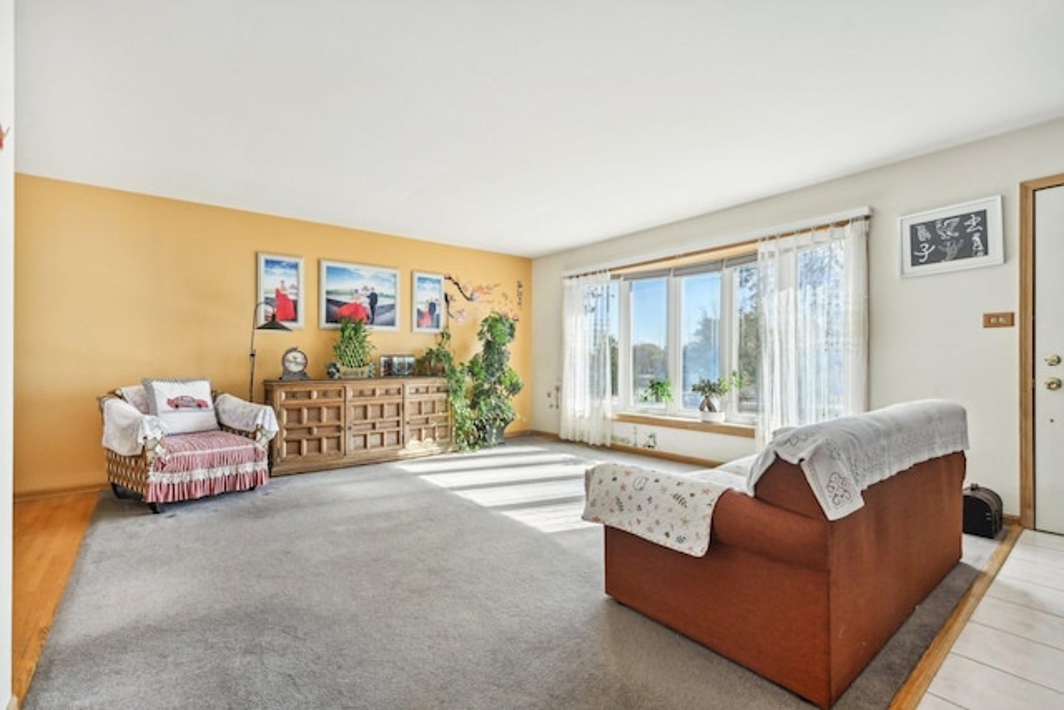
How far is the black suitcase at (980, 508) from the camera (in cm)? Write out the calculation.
Edge pixels: (978, 484), (978, 537)
Real size ≈ 31.3 cm
Size in the image = 537 - 484 = 53 px
Focal length ≈ 500 px
Distance = focal length * real size / size in the image = 500 * 31.3 / 53 = 295.3 cm
